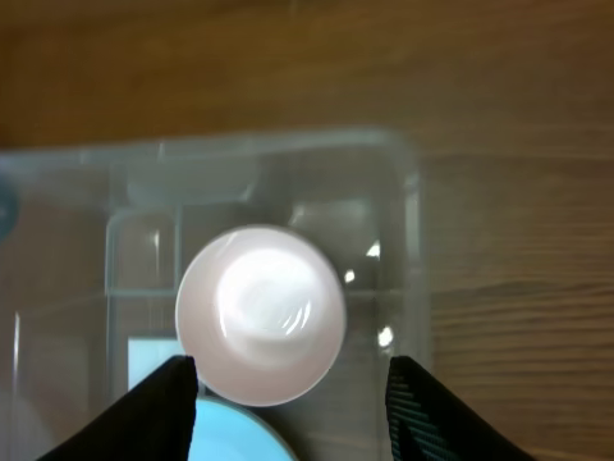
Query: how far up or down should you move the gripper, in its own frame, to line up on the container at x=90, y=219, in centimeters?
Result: down 7.0 centimeters
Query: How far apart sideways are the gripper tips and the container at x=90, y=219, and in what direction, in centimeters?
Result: left 16.9 centimeters
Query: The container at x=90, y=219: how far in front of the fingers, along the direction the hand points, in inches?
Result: 10.0 inches
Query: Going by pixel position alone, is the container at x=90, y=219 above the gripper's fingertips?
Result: yes
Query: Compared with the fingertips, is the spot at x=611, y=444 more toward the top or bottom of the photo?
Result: bottom
